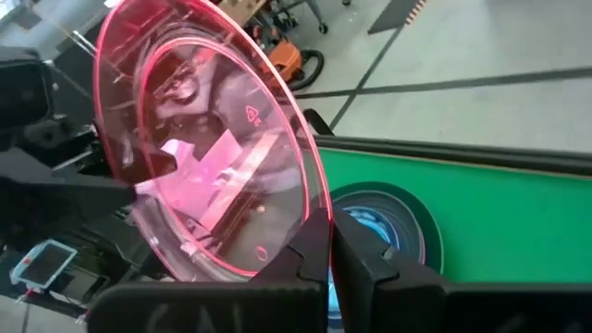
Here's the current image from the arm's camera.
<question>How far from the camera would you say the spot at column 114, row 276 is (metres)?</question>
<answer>2.463 metres</answer>
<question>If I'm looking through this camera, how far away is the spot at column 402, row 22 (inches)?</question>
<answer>101.0 inches</answer>
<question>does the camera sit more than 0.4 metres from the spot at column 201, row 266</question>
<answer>no</answer>
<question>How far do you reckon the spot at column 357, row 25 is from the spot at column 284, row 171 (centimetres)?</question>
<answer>338.4 centimetres</answer>
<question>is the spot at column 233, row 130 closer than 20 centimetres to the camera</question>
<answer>yes</answer>
